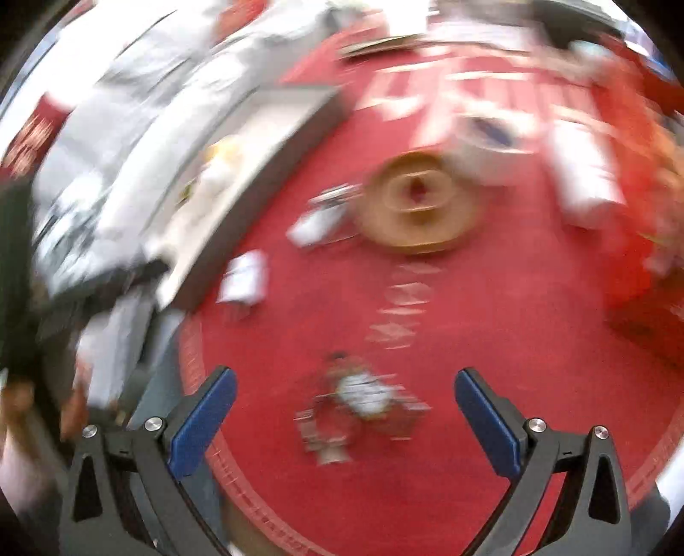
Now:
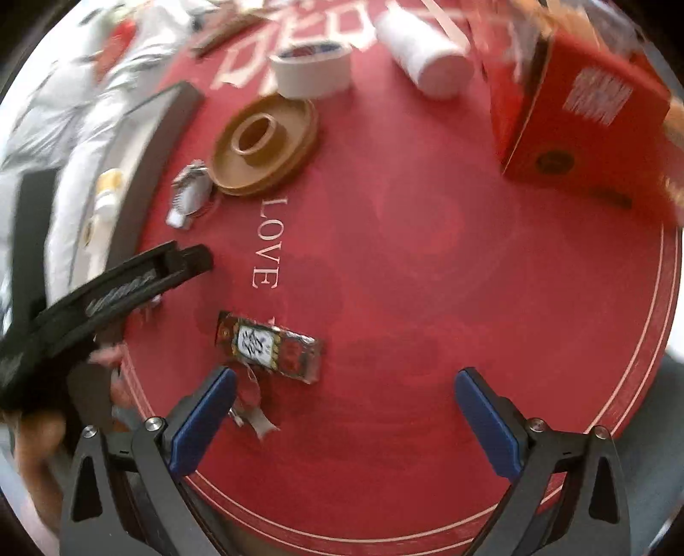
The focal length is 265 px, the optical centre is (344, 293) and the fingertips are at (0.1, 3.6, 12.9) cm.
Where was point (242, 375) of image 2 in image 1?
[332, 413]
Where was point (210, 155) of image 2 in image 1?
[357, 191]
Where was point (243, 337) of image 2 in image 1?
[347, 382]
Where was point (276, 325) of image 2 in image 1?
[384, 383]
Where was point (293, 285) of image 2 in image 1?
[412, 354]
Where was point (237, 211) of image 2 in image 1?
[372, 259]
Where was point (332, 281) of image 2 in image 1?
[448, 363]
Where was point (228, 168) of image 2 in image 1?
[376, 213]
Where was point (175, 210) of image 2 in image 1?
[303, 225]
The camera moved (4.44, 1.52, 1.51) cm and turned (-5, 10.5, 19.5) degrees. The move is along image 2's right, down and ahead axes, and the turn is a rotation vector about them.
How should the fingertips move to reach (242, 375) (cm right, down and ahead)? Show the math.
Match in image 1: (332, 413)
Lens distortion: too large to triangulate
Depth by eye ≈ 13.9 cm
Right of the camera ≈ -5.9 cm
Down from the camera ≈ 4.8 cm
From the fingertips = (right, down, depth) − fingertips = (-5.9, 4.8, 13.9) − (0.1, 3.6, 12.9) = (-6.0, 1.2, 1.0) cm
Between the fingers? no
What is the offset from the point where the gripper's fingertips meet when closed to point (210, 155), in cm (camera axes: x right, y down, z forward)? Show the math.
Match in image 1: (357, 191)
Lens distortion: too large to triangulate
Depth by eye ≈ 14.4 cm
Right of the camera ≈ -9.1 cm
Down from the camera ≈ -9.3 cm
From the fingertips = (right, down, depth) − fingertips = (-9.1, -9.3, 14.4) − (0.1, 3.6, 12.9) = (-9.2, -12.9, 1.5) cm
Between the fingers? no
